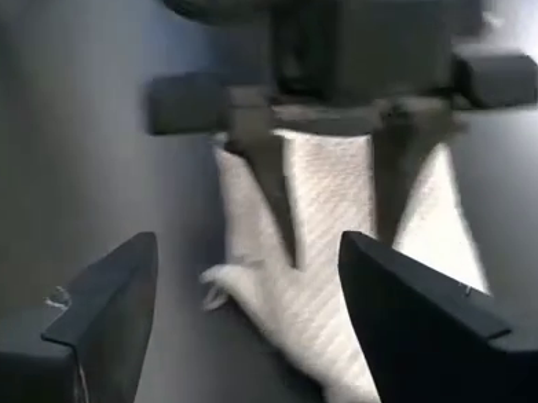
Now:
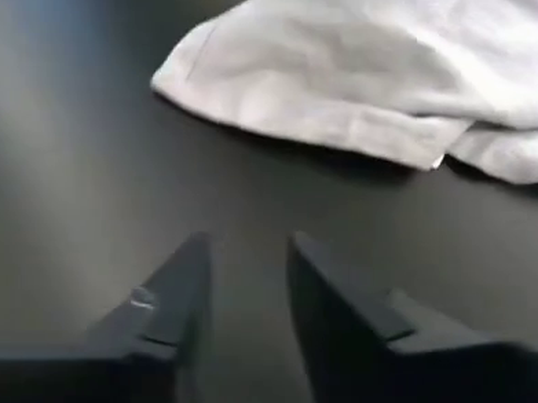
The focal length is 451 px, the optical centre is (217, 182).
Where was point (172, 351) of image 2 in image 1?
on the gripper
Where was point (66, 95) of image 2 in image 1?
[119, 111]
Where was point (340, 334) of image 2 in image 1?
on the gripper
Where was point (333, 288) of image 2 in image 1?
on the gripper
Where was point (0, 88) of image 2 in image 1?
[82, 97]
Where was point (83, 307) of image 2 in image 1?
[76, 235]
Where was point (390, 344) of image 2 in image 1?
on the gripper
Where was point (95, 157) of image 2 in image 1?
[121, 151]
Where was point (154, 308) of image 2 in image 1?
on the gripper
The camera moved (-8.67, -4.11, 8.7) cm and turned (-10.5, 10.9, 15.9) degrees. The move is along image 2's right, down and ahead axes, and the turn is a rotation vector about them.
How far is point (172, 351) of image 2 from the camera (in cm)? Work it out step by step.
In image 1: it moves with the camera, so can't triangulate
Estimated depth ≈ 5.6 cm
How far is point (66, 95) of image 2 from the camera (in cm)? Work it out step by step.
In image 1: (119, 111)
Lens distortion: small
With the camera's turn undone = (119, 111) rotated by (10.5, -10.9, -15.9) degrees = (-12, 62)
Parallax in x = -12 - 66 = -78 px
Pixels from centre = -12 - 217 = -229 px
Depth = (focal length * move right - pixels from centre * move ahead) / parallax = (451 * (-8.67) - (-229) * 8.7) / (-78) = (-3910.17 - (-1992.3)) / (-78) = -1917.87 / (-78) = 24.6 cm
